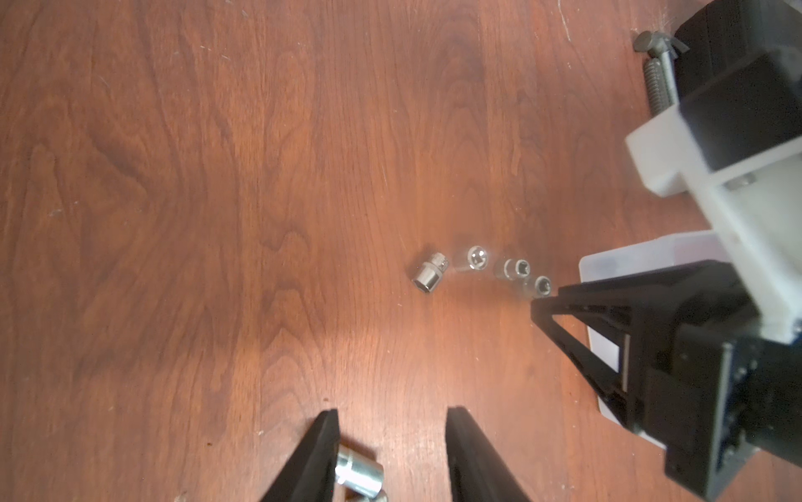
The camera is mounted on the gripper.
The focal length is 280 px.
required lateral move for the smaller socket at (430,274): Right
the smaller socket at (430,274) distance from viewpoint: 190 mm
